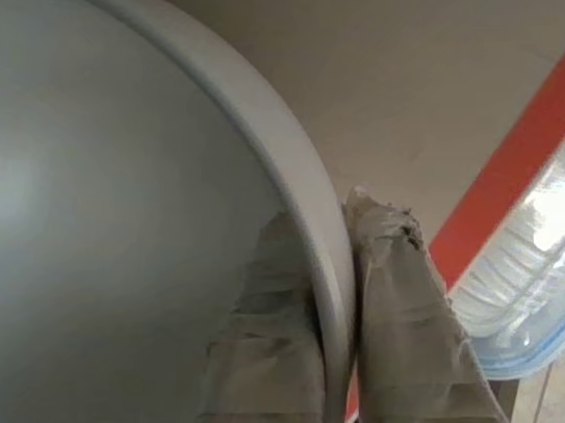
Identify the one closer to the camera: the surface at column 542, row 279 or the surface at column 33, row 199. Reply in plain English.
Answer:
Looks like the surface at column 33, row 199.
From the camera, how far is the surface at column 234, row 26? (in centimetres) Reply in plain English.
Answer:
Looks like 14.7 centimeters.
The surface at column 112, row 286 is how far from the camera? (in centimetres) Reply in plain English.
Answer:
That's 15.8 centimeters.
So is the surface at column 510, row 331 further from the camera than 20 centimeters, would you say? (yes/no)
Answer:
yes
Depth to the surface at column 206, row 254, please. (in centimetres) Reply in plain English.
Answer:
Maybe 14.9 centimeters.
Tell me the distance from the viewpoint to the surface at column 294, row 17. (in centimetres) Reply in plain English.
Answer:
Maybe 14.1 centimeters.
